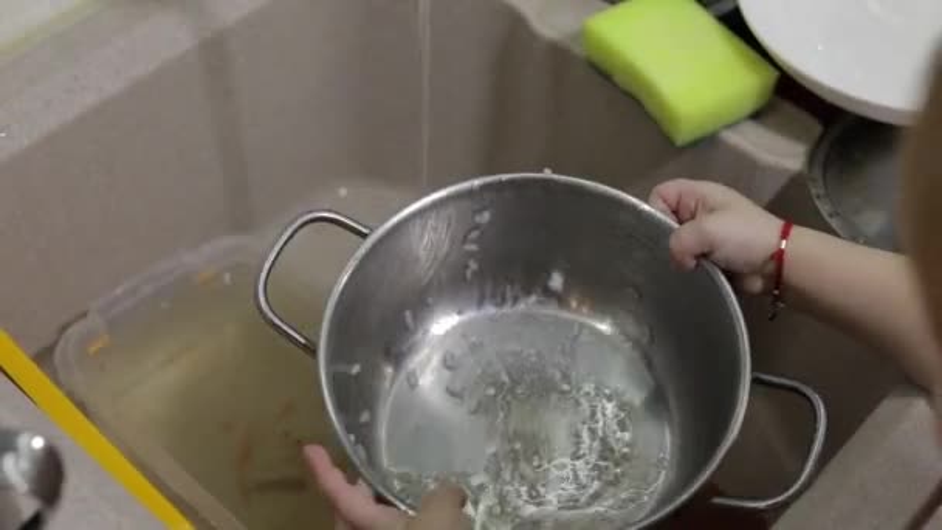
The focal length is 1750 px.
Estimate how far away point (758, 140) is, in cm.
100.5
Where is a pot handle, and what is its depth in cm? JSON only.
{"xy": [276, 254], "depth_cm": 93.2}
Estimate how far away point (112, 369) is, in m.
1.101
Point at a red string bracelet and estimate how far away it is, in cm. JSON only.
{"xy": [780, 268], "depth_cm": 93.2}
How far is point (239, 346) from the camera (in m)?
1.140
